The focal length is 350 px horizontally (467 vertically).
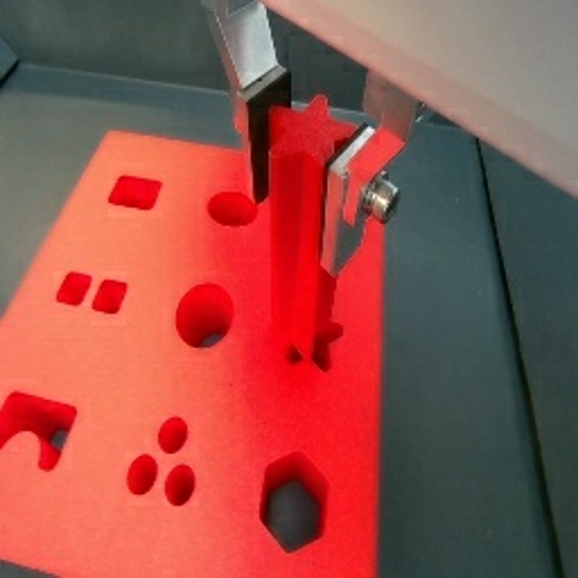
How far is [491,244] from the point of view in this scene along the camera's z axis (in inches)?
12.35

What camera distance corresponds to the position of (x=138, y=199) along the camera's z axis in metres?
0.279

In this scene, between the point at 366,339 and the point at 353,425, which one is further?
the point at 366,339

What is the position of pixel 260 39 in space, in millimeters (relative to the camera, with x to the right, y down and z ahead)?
(-8, -66, 123)

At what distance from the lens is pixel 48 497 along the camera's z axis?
172 millimetres

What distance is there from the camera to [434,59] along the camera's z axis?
0.219ft

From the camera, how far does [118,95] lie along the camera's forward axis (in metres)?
0.401

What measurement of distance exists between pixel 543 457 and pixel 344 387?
147 millimetres

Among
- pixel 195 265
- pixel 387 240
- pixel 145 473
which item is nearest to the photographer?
pixel 145 473

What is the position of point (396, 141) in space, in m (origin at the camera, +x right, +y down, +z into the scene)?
(0.033, -0.033, 0.103)

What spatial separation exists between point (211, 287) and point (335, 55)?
24.0cm

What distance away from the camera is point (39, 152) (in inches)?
14.04

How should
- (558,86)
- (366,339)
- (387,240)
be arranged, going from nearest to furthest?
(558,86)
(366,339)
(387,240)

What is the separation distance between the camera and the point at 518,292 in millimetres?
277

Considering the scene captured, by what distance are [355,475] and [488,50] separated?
156 millimetres

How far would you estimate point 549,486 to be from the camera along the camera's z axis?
221 millimetres

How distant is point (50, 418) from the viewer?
0.695 feet

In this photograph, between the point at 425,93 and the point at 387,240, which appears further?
the point at 387,240

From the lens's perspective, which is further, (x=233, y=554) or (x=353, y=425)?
(x=353, y=425)

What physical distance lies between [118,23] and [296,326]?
0.356 metres

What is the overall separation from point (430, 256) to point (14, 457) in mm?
308

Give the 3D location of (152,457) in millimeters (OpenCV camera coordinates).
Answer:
(-67, 65, 181)

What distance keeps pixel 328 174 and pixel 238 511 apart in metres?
0.128
